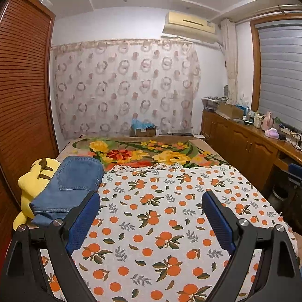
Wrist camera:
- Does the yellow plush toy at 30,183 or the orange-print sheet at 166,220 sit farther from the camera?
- The yellow plush toy.
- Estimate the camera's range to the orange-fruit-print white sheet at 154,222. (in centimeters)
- 30.7cm.
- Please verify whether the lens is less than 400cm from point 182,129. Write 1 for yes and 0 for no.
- 1
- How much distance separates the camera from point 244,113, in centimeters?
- 157.6cm.
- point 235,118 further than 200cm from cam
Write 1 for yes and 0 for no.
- 0
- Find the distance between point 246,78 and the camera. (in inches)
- 59.5in.
